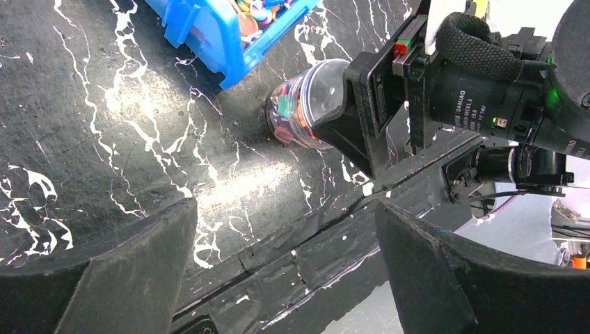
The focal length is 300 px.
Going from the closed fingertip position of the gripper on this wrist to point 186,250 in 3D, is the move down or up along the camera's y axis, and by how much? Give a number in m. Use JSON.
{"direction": "down", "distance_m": 0.018}

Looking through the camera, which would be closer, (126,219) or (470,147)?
(126,219)

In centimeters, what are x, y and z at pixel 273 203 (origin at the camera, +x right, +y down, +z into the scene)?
(-1.9, 3.8, 34.4)

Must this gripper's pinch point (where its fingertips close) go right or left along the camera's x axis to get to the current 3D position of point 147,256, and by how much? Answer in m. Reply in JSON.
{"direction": "left", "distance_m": 0.044}

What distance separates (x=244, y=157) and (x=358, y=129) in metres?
0.144

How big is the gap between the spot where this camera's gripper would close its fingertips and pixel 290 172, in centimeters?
20.5

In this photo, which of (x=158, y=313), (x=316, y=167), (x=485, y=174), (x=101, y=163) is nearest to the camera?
(x=158, y=313)

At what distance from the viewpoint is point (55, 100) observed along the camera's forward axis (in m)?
0.245

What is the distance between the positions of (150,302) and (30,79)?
0.241m

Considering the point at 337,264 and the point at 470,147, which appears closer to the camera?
the point at 337,264

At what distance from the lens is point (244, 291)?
0.334 meters

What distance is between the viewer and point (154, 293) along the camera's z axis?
0.103 meters

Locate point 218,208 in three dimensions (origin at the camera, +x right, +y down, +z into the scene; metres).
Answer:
(-0.074, 0.040, 0.314)

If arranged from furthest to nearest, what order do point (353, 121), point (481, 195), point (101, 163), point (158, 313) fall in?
point (481, 195), point (101, 163), point (353, 121), point (158, 313)

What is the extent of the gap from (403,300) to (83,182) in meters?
0.265

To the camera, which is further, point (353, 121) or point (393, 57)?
point (353, 121)

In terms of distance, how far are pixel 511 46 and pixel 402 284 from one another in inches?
5.70

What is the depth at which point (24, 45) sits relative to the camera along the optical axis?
9.24 inches

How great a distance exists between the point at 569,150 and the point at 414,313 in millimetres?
126

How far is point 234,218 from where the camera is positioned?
1.056 feet

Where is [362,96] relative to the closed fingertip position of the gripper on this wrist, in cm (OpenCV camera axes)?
(4.3, -5.9, 2.1)

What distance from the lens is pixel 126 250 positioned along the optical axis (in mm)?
85

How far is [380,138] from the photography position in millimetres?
209

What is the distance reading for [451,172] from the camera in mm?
498

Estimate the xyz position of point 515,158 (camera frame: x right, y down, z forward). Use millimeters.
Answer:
(353, -18, 463)

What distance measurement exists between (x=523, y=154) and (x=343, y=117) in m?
0.380

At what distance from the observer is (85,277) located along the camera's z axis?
0.224ft
